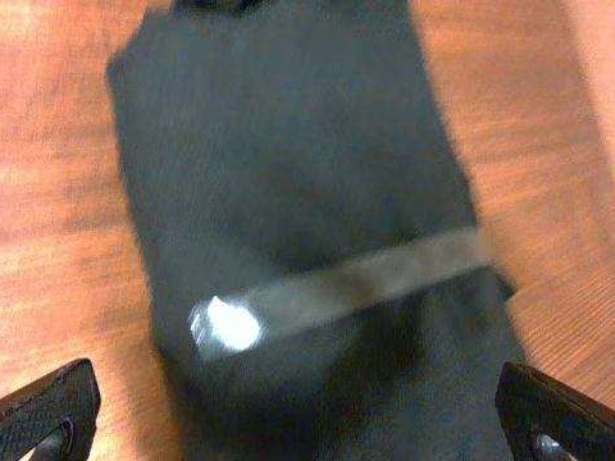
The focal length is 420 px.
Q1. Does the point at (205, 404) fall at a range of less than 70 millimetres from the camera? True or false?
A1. false

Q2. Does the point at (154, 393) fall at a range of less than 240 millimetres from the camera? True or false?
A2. true

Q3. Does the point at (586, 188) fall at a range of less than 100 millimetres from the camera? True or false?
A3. false

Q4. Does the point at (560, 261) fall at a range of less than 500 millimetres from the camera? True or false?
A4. true

